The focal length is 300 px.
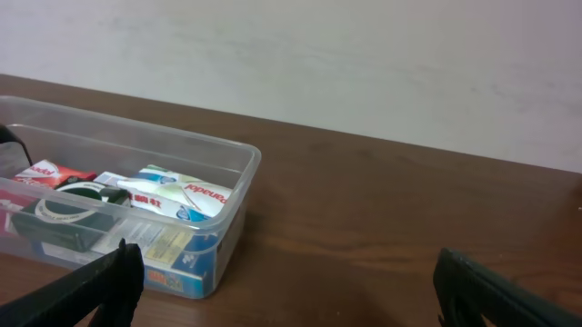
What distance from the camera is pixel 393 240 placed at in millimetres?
359

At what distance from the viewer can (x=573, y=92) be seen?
51.6cm

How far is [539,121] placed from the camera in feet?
1.800

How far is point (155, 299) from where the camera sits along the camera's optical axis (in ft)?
0.840

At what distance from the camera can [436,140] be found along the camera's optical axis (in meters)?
0.594

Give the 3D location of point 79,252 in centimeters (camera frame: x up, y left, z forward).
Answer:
(-7.9, 18.4, 25.8)

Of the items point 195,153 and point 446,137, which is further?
point 446,137

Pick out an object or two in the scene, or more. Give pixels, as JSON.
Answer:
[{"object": "container", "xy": [238, 173]}]

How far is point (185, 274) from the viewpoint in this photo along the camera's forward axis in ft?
0.806

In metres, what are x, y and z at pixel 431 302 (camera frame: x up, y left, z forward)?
(-0.138, -0.142, 0.290)

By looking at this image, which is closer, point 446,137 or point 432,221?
point 432,221

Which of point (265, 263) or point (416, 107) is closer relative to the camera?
point (265, 263)

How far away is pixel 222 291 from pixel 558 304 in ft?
1.141

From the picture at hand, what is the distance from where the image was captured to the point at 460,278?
8.2 cm

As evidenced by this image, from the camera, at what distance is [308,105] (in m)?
0.593

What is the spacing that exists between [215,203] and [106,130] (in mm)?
162

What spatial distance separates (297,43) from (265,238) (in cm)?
36.8
